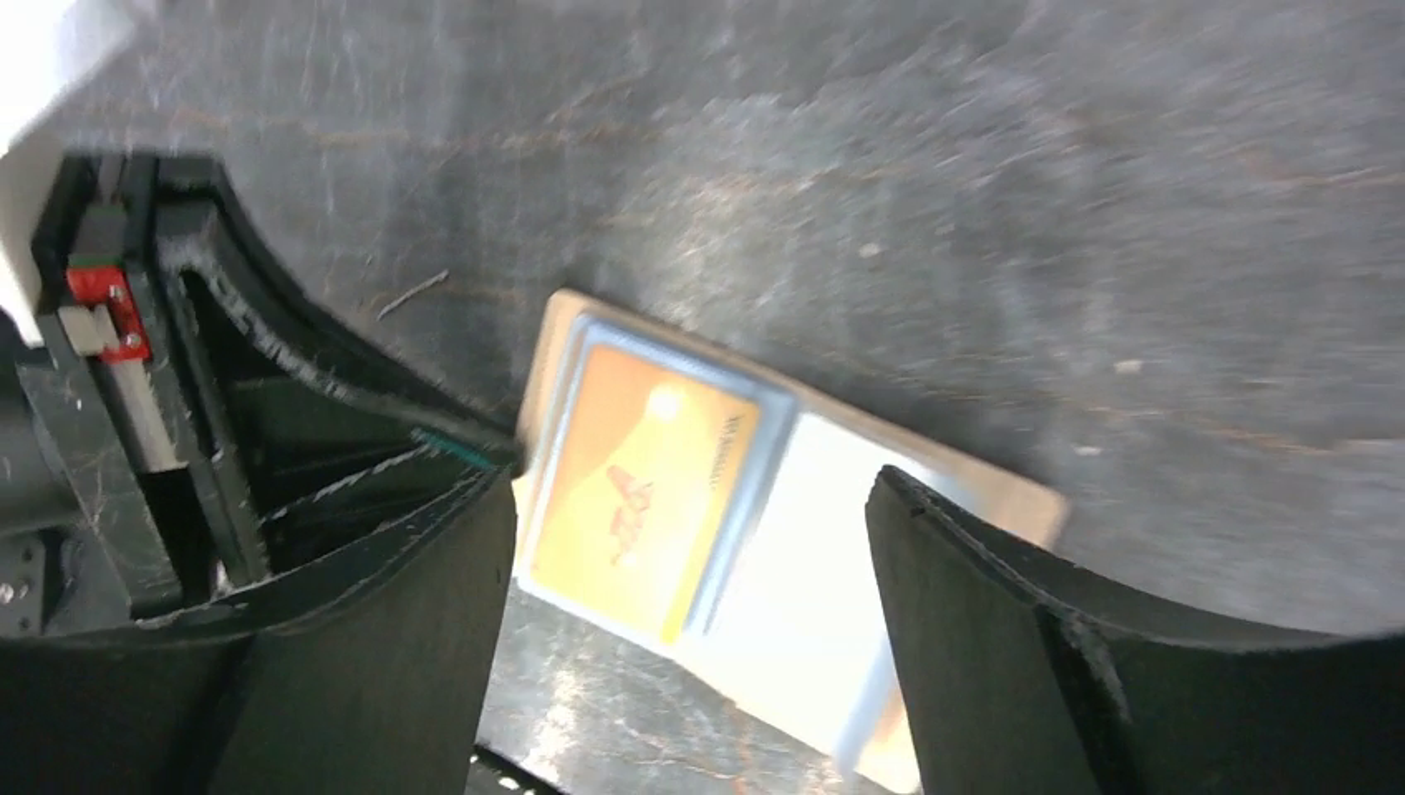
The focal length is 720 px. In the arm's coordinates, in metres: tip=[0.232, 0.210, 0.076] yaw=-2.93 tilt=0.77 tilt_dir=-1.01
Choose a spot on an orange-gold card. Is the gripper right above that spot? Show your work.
Orange-gold card: at (656, 439)
Spot straight below the gripper: (758, 423)
Offset right in the image ≈ -0.030 m
Offset up in the image ≈ -0.007 m
Image right, in the arm's axes = (cos(yaw), sin(yaw)) = (cos(-2.93), sin(-2.93)) = (-0.978, -0.210)
Image up, in the arm's axes = (-sin(yaw), cos(yaw)) = (0.210, -0.978)
Move = offset right · image right + offset up · image up = -0.030 · (-0.978, -0.210) + (-0.007) · (0.210, -0.978) = (0.028, 0.013) m
Target = tip + move = (0.232, 0.210) + (0.028, 0.013) = (0.260, 0.223) m
Distance to move = √(0.028² + 0.013²) = 0.031 m
Lined up (within 0.02 m)? 0.031 ≥ 0.02, so no
